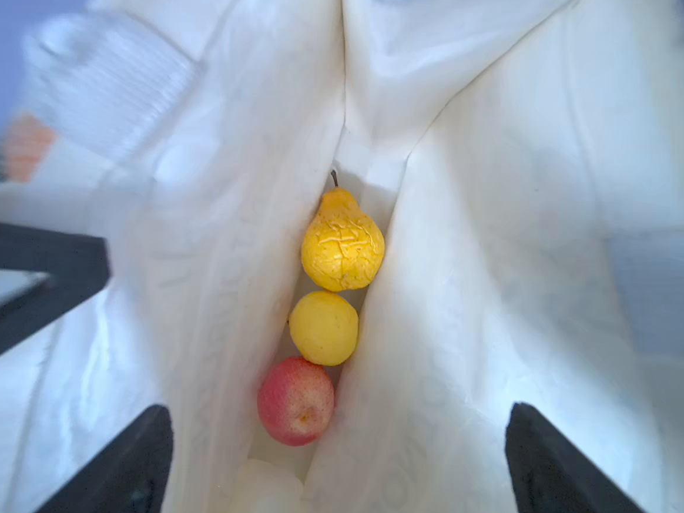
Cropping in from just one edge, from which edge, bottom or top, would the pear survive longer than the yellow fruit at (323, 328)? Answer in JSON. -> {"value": "bottom"}
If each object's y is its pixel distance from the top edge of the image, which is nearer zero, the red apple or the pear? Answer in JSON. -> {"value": "the pear"}
